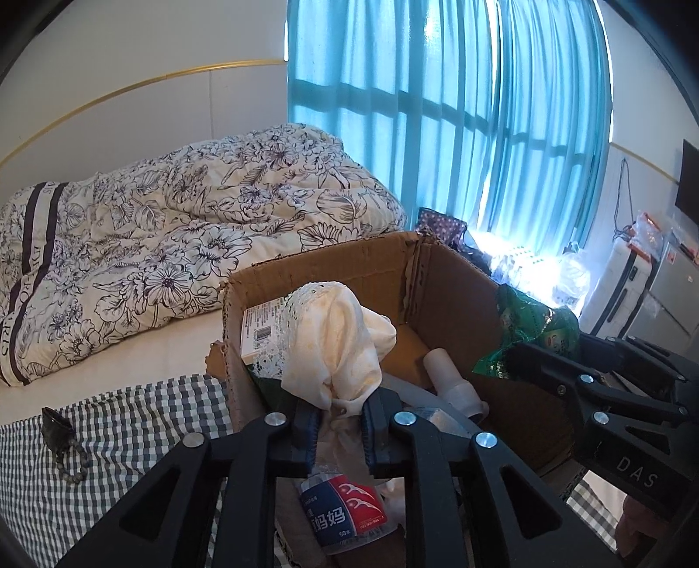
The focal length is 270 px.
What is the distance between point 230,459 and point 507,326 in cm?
15.1

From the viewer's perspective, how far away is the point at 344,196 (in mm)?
480

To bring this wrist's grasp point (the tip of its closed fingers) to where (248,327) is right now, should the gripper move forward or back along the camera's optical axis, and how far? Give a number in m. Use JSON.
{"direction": "forward", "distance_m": 0.084}

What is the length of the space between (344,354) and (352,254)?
194 mm

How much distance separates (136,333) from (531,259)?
192.3 centimetres

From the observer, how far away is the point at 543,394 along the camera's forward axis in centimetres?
17.6

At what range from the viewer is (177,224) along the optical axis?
0.512 m

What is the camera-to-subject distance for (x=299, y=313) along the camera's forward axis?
92mm

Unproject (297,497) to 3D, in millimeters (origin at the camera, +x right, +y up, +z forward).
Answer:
(-33, -156, 169)

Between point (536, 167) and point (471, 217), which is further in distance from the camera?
point (471, 217)

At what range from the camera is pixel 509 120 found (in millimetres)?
1397

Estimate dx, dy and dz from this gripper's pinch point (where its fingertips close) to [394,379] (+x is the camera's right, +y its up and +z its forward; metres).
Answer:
(0.061, -0.052, 0.148)

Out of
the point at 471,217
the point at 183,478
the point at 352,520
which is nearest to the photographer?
the point at 183,478

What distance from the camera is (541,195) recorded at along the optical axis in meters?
1.441

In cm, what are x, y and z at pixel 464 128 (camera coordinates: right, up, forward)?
(87.1, 119.1, 144.3)

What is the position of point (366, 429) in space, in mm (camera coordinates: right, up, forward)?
(9, -40, 77)

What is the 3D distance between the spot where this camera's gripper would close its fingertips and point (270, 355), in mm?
73

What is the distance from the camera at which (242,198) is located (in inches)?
20.17

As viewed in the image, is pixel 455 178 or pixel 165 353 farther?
pixel 455 178

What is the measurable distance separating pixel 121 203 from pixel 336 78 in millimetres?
1110

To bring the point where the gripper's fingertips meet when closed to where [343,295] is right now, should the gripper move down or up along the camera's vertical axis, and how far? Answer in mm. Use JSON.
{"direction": "up", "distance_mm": 36}

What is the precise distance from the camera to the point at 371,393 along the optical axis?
0.299 feet

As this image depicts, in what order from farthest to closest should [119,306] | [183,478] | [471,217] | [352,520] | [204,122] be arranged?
[471,217] > [204,122] > [119,306] > [352,520] > [183,478]

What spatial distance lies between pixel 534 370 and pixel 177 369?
0.403 m

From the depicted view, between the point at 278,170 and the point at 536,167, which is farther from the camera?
the point at 536,167

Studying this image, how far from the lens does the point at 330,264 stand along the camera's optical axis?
10.55 inches

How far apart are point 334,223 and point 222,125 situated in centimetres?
85.5
